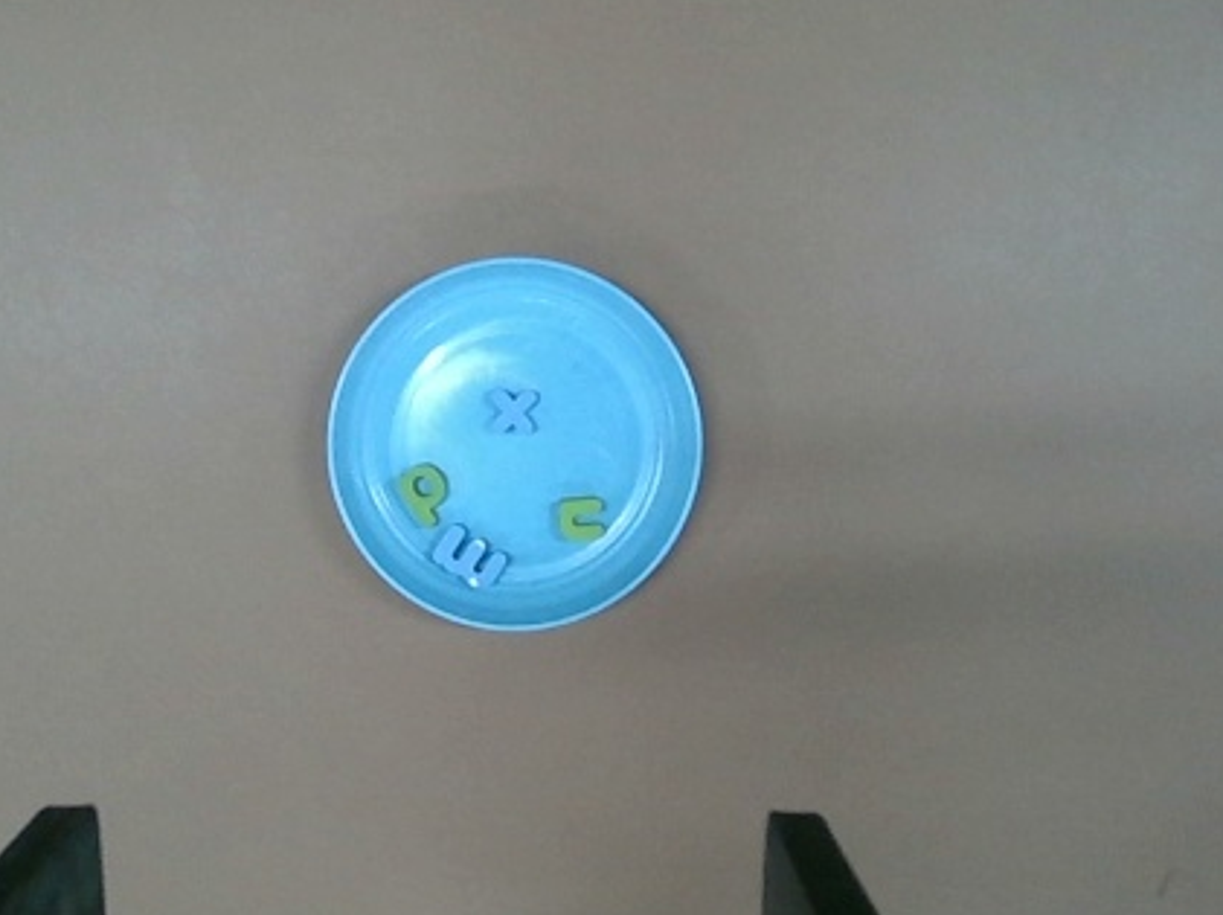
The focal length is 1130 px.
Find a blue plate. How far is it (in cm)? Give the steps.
Location: (515, 408)
Endpoints: (329, 444), (701, 444)
Size in the image = 701 - 329 = 372 px
True size: about 19.9 cm
Depth = focal length * true size / size in the image = 1130 * 19.9 / 372 = 60.4 cm
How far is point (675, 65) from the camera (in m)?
0.609
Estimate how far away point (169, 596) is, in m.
0.630
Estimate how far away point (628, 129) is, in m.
0.612
